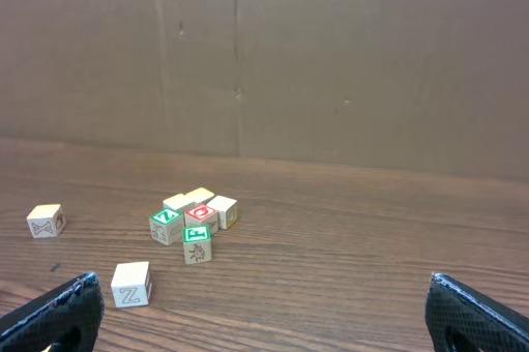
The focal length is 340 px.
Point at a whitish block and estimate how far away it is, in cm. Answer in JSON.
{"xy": [131, 285], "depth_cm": 31.2}
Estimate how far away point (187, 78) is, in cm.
62.1
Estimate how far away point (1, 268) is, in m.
0.371
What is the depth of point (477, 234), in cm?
43.7
